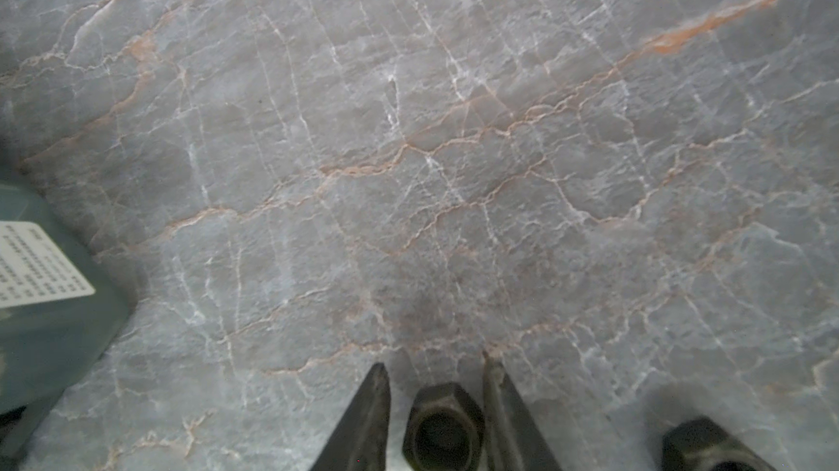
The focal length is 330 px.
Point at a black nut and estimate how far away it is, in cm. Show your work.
Pixel: (443, 439)
Endpoints: (406, 429), (482, 441)
Apparent size = √((482 − 406)² + (441 − 429)²) = 77 px
True size ≈ 2.1 cm
Distance from the camera = focal length × true size ÷ apparent size = 330 × 2.1 ÷ 77 = 9.0 cm
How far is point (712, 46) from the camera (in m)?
0.099
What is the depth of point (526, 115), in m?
0.105
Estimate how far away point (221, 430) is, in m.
0.109
